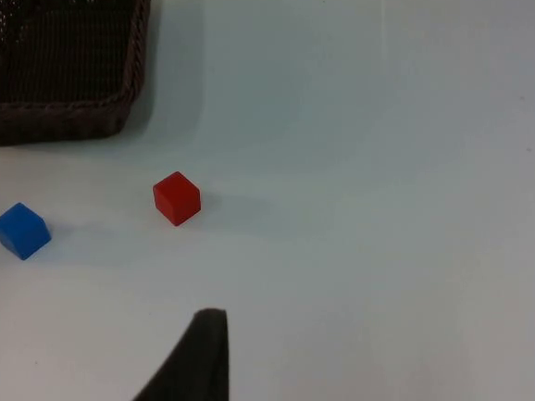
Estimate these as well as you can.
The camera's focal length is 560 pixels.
Q1. Depth to the red cube at (177, 197), please. Round it.
A1. Roughly 0.48 meters.

Q2. How about the red cube at (177, 197), does it exceed 0.02 meters across? Answer yes or no.
A2. yes

Q3. Planning a pinch grasp: is the small blue cube at (21, 231) narrower than the 0.018 meters finger gap? Answer yes or no.
A3. no

Q4. Distance between the small blue cube at (21, 231) and the red cube at (177, 197) please
Round it.
A4. Just about 0.13 meters.

Q5. What's the distance to the basket at (50, 125) from the camera position? Round it.
A5. 0.52 meters from the camera.

